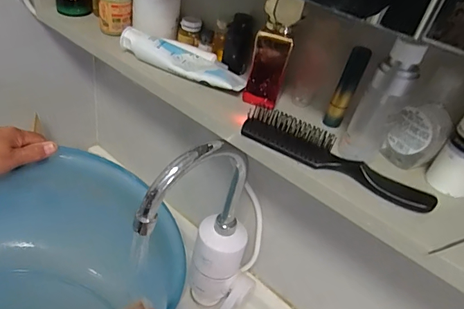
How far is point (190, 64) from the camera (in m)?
0.44
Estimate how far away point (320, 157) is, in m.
0.33
